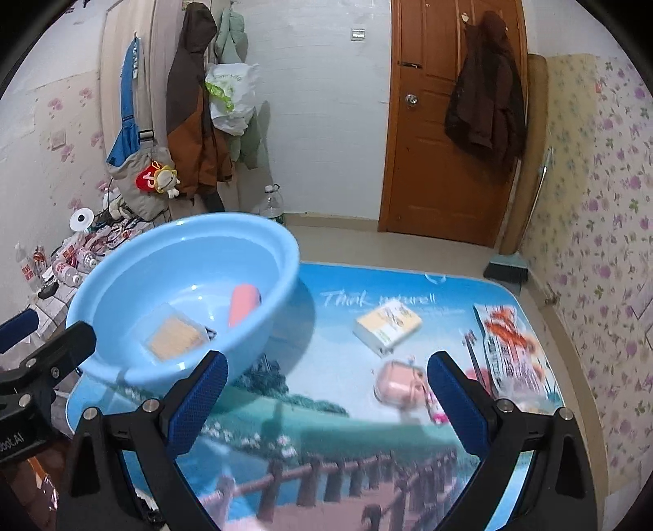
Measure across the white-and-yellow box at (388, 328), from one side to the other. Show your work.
Real size ≈ 4.7 cm
Edge pixels: (373, 309), (401, 343)
Apparent size = √((401 − 373)² + (343 − 309)²) = 44 px
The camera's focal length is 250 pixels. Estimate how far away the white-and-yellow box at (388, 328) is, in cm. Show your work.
Depth = focal length × real size ÷ apparent size = 250 × 4.7 ÷ 44 = 26.7 cm
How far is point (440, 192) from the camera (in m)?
1.397
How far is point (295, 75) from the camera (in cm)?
108.6
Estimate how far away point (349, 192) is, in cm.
152.3
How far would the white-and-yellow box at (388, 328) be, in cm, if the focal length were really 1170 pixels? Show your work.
Depth = focal length × real size ÷ apparent size = 1170 × 4.7 ÷ 44 = 125.0 cm
